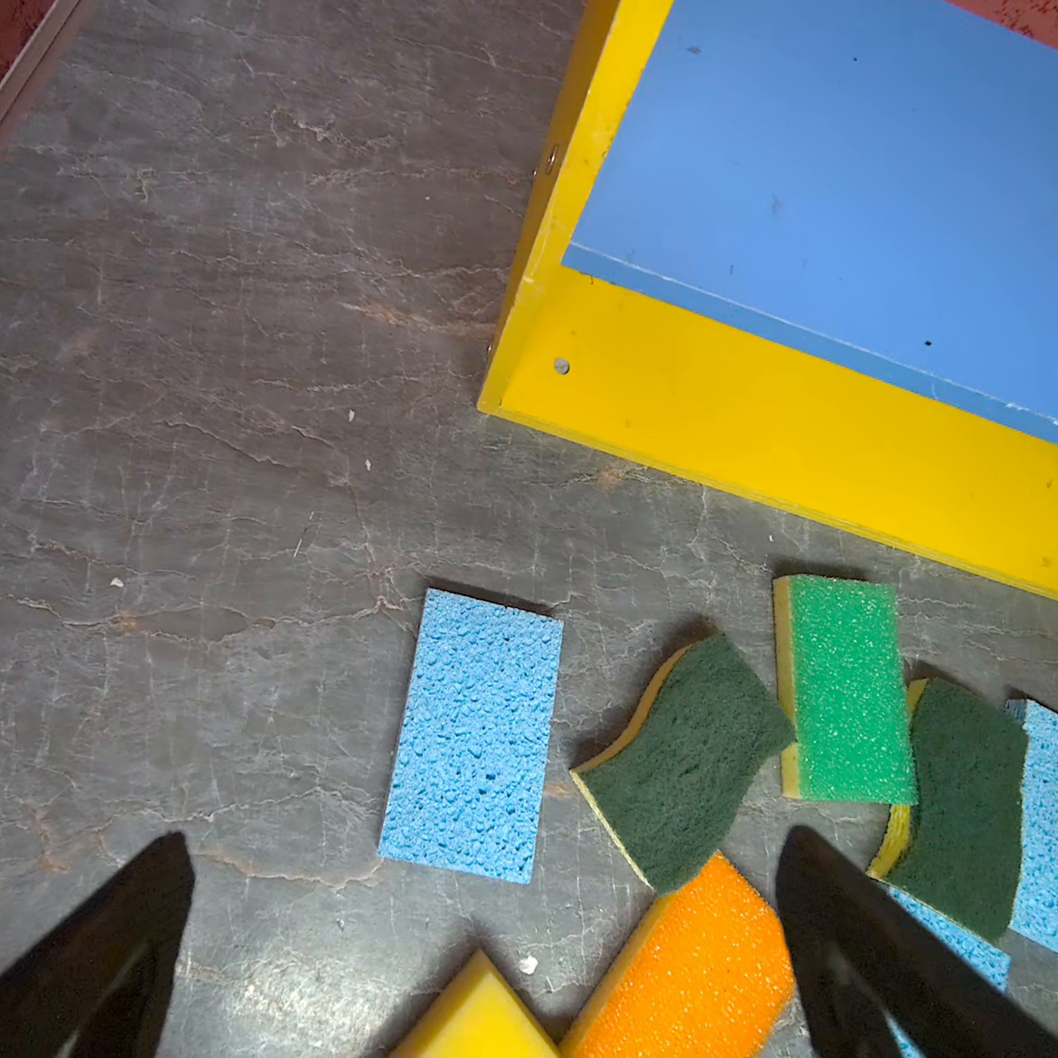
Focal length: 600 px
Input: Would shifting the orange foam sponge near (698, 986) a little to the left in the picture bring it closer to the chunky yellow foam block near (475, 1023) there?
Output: yes
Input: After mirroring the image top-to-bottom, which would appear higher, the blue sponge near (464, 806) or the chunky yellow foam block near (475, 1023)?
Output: the chunky yellow foam block
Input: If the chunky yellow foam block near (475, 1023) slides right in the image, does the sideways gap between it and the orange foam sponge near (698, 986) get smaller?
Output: yes
